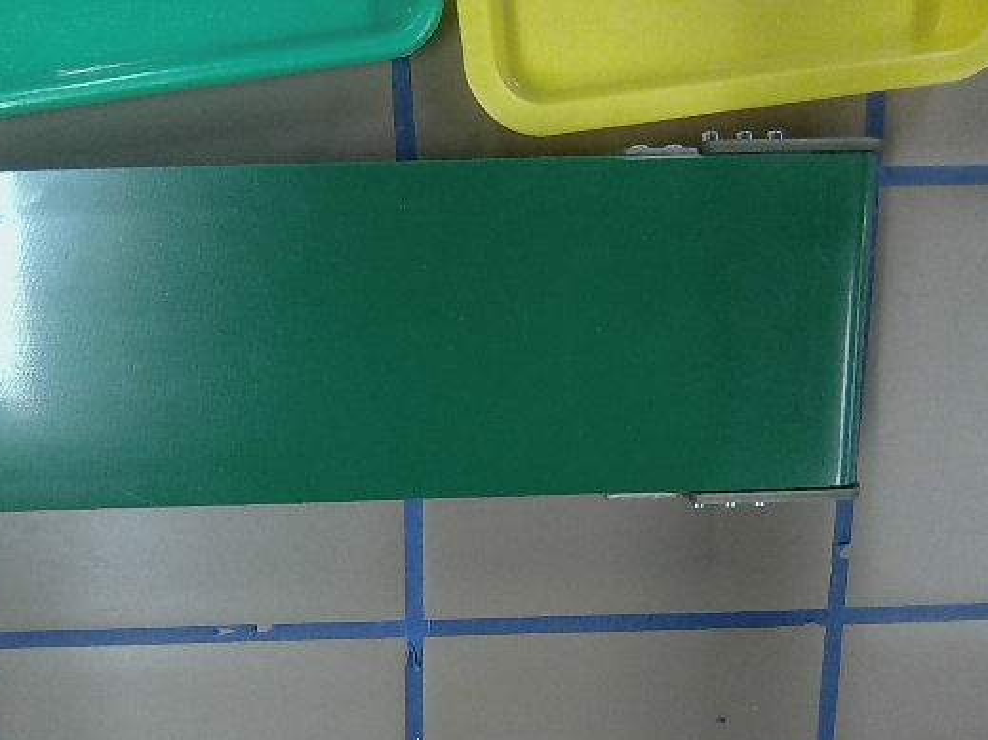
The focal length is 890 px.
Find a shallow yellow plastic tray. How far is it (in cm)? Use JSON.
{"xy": [551, 65], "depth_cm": 43.4}
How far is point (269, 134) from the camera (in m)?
0.44
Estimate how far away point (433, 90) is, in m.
0.44
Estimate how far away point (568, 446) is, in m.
0.40
